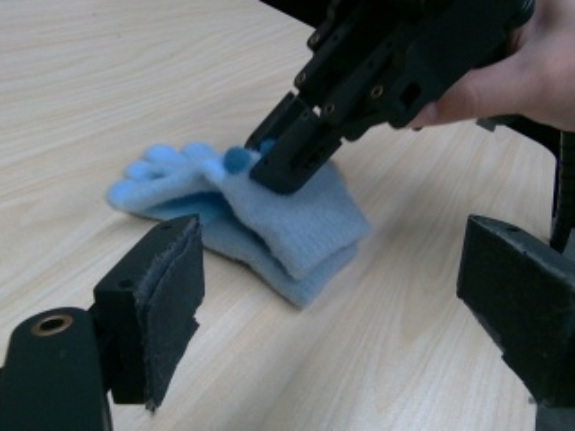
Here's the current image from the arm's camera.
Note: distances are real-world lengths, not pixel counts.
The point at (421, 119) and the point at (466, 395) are 13 centimeters apart.
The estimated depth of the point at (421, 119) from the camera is 16 centimeters.
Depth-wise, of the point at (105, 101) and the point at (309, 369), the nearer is the point at (309, 369).
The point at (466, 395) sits 18 centimeters from the camera.
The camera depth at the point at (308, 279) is 19 centimeters.
